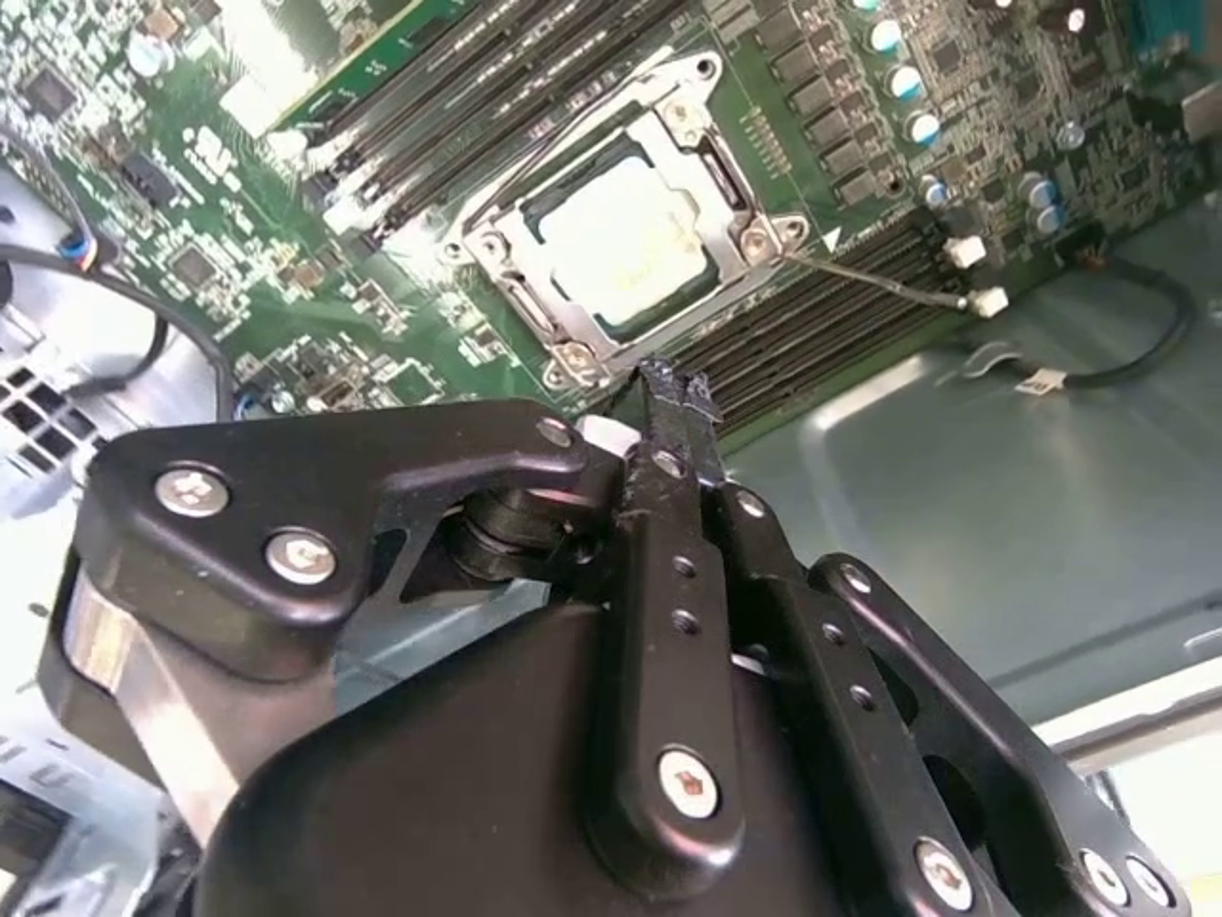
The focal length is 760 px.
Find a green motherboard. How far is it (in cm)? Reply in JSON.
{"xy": [277, 157], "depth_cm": 22.8}
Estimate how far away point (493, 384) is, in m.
0.271
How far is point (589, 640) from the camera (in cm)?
8.2
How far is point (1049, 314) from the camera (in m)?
0.241
